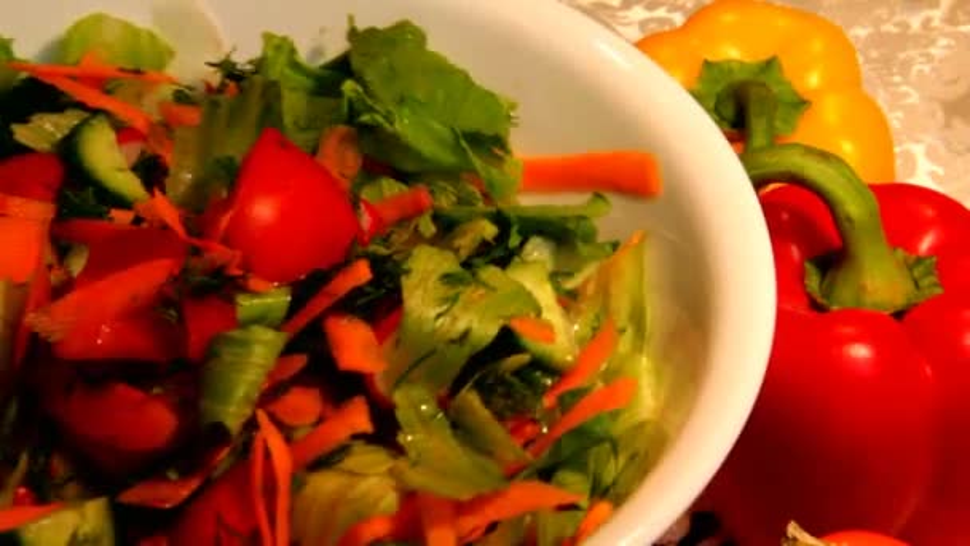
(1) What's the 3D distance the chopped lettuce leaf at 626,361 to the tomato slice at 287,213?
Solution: 0.091m
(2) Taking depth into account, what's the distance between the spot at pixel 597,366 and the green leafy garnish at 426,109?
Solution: 0.088m
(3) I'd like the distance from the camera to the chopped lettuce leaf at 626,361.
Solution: 0.455m
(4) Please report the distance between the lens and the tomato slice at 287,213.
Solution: 0.435m
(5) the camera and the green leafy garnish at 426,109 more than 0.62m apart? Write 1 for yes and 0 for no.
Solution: 0
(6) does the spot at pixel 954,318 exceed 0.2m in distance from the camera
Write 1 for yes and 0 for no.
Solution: 1
